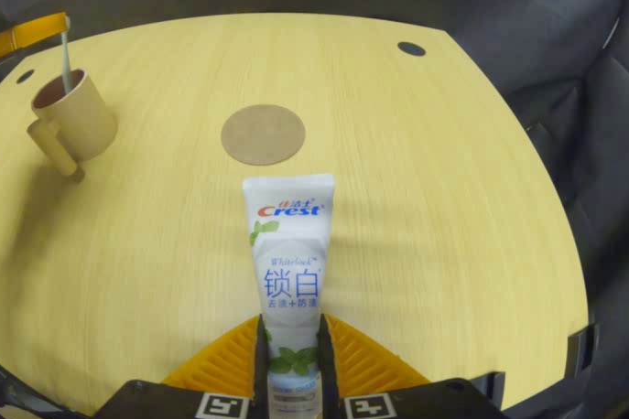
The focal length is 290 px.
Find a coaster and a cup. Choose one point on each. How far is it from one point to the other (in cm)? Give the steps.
Coaster: pixel (263, 134), depth ~ 30.8 cm
Cup: pixel (74, 118), depth ~ 23.5 cm
Gap across the image ~ 19.9 cm
Depth gap = 30.8 - 23.5 = 7.3 cm
Total distance = sqrt(gap across the image**2 + depth gap**2) = sqrt(19.9**2 + 7.3**2) = 21.2 cm
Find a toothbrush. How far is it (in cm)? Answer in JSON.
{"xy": [66, 63], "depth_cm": 20.4}
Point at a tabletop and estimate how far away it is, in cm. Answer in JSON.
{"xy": [406, 220], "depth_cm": 26.0}
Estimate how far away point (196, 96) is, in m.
0.342
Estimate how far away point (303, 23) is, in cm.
47.3
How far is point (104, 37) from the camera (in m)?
0.467
